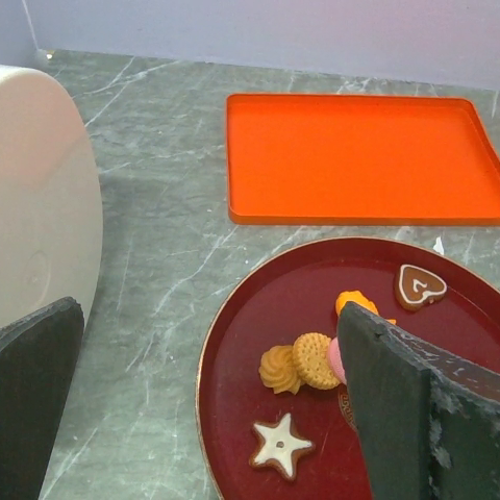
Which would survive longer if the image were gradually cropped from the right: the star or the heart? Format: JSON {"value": "the star"}
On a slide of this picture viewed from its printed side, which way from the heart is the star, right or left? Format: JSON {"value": "left"}
